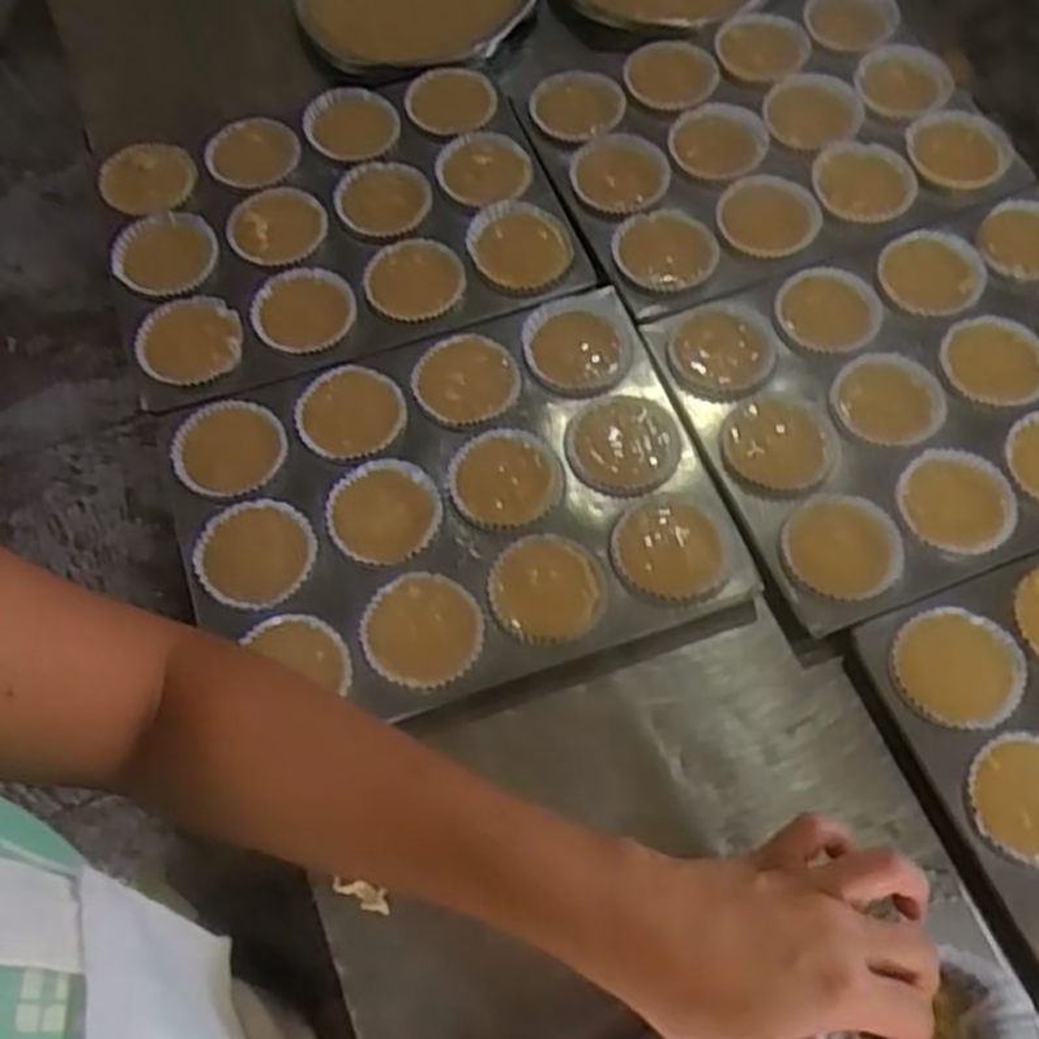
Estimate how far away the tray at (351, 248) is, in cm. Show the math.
Edges: (131, 362), (575, 235)
True size: about 33.0 cm
Apparent size = sqrt((575 - 131)^2 + (362 - 235)^2) = 462 px
Focal length: about 990 px
Depth = focal length * true size / apparent size = 990 * 33.0 / 462 = 70.7 cm
